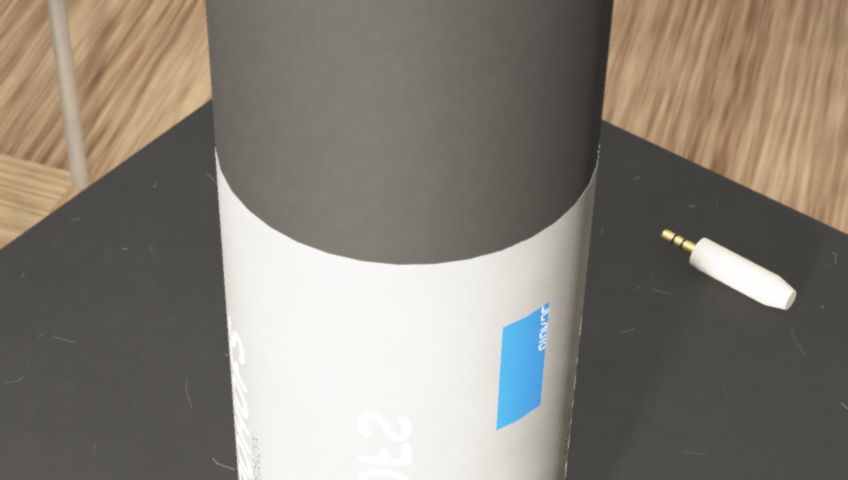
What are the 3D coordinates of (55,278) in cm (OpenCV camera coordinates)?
(-12.1, 1.3, 63.0)

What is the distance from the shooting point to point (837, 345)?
614 millimetres

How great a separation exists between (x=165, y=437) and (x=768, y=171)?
66.0cm

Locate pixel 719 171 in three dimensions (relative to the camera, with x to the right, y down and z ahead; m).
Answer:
(0.179, -0.041, 1.164)

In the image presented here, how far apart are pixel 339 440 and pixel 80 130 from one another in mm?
697

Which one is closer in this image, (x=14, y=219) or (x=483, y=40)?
(x=483, y=40)

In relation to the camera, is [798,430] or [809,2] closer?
[798,430]

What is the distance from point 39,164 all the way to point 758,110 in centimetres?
44.5

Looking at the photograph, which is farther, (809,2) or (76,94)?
(809,2)

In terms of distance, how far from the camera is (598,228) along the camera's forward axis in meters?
0.653

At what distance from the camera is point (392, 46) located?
372 mm

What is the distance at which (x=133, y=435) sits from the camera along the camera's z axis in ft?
1.902

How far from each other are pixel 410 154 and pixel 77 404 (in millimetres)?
234

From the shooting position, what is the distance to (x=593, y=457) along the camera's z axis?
57.7 centimetres

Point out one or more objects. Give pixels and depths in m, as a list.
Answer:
- plug [735, 271]: 0.625 m

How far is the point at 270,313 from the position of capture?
1.433ft

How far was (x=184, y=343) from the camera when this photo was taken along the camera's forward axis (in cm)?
60.9

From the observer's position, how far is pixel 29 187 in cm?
113.1
